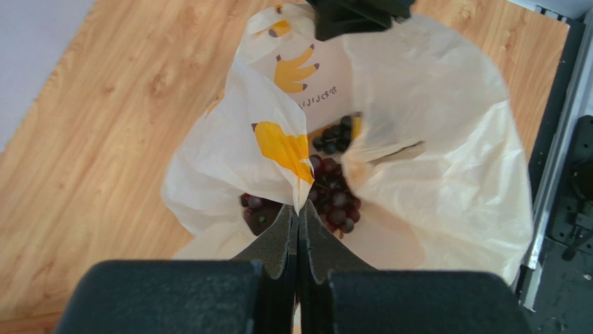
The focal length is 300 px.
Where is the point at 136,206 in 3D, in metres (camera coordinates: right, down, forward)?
(-0.226, 0.051, 0.412)

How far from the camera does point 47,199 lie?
1.342 ft

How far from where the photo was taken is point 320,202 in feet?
1.259

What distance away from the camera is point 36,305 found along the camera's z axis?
15.26 inches

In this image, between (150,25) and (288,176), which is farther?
(150,25)

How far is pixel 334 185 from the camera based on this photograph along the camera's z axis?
38.4 cm

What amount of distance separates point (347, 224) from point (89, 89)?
0.416m

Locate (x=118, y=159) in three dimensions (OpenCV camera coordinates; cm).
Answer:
(-25.7, -1.5, 42.2)

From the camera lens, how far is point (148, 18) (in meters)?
0.457

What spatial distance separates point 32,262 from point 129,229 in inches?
5.11

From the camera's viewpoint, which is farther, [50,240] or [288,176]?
[50,240]

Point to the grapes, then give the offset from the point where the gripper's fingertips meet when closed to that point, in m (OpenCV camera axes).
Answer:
[335,198], offset (0.044, 0.017, 0.223)

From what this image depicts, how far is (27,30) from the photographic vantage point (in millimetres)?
389

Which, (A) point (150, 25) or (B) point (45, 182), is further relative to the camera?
(A) point (150, 25)

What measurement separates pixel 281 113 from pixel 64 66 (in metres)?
0.467

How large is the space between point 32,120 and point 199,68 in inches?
9.76

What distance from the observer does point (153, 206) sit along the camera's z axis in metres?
0.414

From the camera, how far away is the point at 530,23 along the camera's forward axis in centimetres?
48.2
